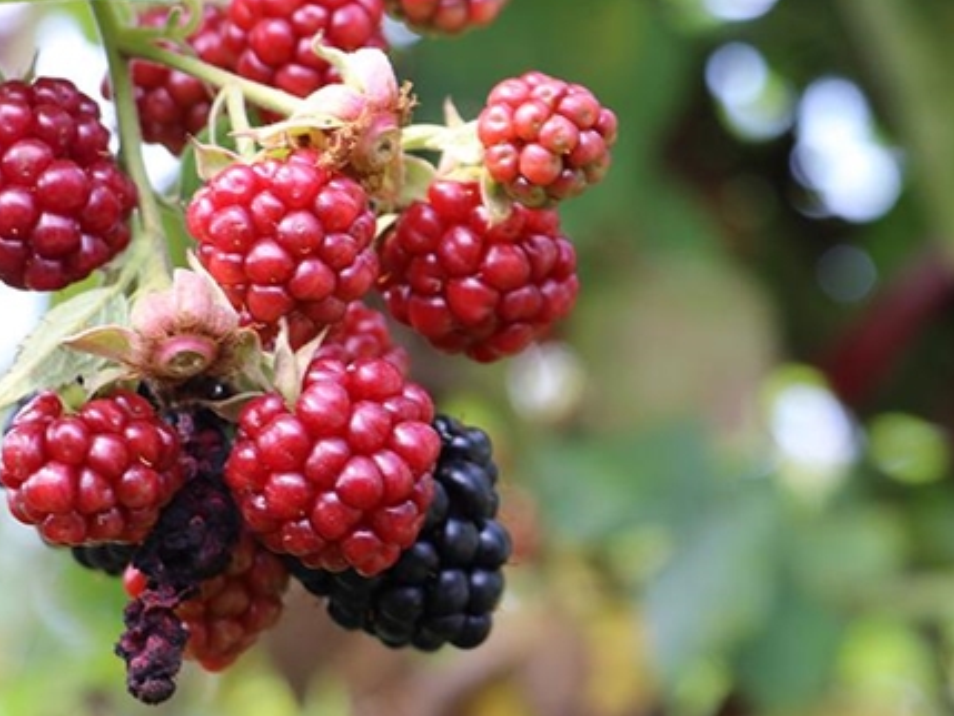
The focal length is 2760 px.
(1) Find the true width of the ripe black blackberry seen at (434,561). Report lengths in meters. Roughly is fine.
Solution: 0.02 m, roughly.
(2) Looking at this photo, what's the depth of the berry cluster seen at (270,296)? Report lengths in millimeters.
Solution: About 237 mm from the camera.
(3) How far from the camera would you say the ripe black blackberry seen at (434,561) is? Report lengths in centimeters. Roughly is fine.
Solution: It's 25 cm away.
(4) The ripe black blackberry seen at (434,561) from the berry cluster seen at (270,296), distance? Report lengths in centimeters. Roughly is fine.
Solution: Just about 3 cm.
